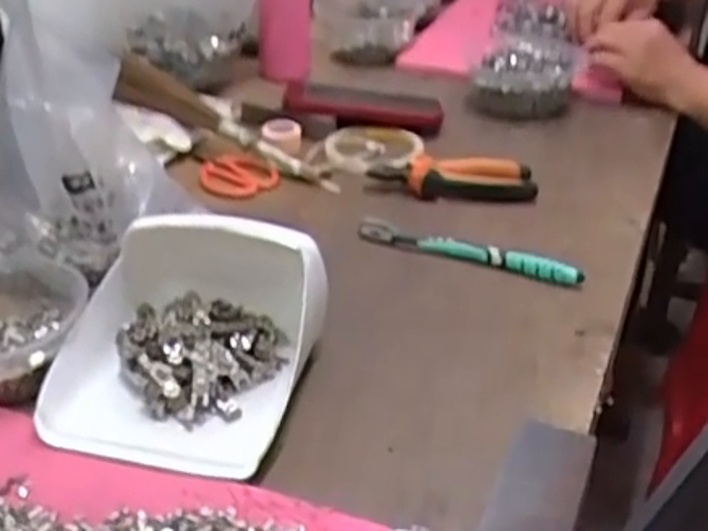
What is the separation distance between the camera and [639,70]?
1097 mm

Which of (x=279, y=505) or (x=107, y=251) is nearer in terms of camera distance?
(x=279, y=505)

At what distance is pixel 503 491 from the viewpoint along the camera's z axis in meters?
0.530

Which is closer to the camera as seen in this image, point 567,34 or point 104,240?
point 104,240

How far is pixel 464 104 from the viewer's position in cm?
102.2

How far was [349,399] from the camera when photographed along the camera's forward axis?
0.611m

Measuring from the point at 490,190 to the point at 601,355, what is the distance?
0.867 ft

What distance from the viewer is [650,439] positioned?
157.9 centimetres

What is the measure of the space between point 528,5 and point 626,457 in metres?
0.740

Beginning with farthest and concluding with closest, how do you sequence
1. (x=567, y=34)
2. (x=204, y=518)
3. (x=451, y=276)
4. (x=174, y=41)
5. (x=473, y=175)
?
(x=567, y=34) > (x=174, y=41) > (x=473, y=175) > (x=451, y=276) > (x=204, y=518)

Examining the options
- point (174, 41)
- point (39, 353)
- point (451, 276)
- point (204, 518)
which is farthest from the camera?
point (174, 41)

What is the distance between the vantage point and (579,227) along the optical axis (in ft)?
2.744

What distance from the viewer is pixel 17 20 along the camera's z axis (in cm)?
65.0

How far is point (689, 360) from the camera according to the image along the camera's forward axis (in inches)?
55.77

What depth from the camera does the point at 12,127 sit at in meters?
0.642

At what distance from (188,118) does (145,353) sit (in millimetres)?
368

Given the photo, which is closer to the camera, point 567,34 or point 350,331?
point 350,331

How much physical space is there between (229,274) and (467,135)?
0.442 metres

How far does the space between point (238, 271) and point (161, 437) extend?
0.442ft

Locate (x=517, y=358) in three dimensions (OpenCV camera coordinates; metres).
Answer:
(0.112, 0.064, 0.641)

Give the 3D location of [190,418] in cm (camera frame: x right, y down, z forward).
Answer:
(-10.1, 9.4, 56.8)

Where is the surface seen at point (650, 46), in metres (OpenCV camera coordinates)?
(0.349, -0.259, 1.105)

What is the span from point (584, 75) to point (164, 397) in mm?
699
